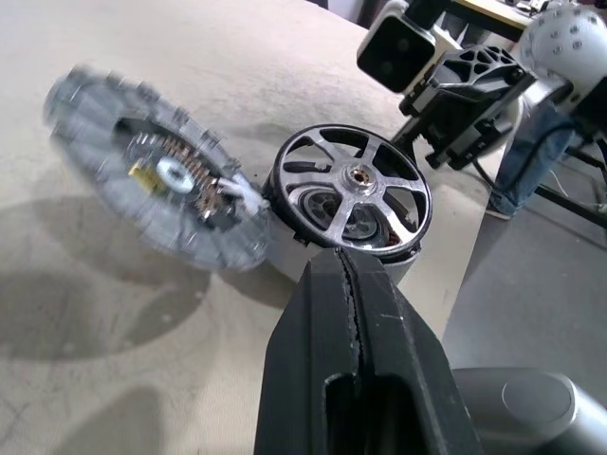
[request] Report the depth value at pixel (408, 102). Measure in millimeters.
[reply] 249
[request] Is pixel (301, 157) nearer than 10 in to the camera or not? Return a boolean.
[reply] true
